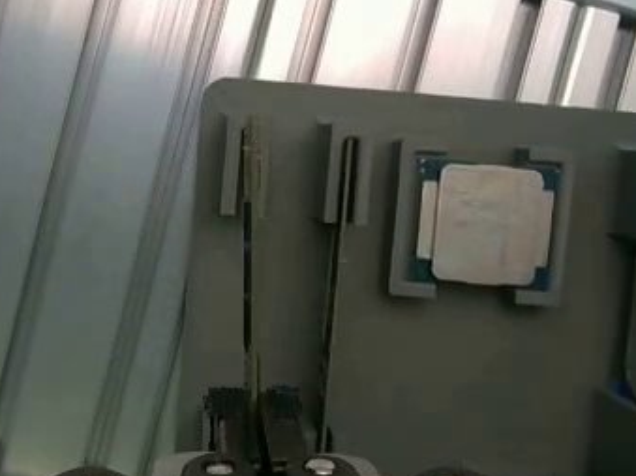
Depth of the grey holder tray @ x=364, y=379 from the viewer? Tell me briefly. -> About 293 mm from the camera.
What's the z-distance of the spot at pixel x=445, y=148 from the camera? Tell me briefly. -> Close to 284 mm.
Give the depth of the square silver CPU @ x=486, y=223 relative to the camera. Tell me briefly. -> Around 281 mm.
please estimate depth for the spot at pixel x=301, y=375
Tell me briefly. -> Roughly 288 mm from the viewpoint.
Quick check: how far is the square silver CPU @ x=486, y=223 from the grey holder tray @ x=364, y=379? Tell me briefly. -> Estimated: 75 mm.
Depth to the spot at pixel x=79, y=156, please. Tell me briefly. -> Estimated at 272 mm.
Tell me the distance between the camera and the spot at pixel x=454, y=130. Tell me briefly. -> Somewhere near 289 mm.
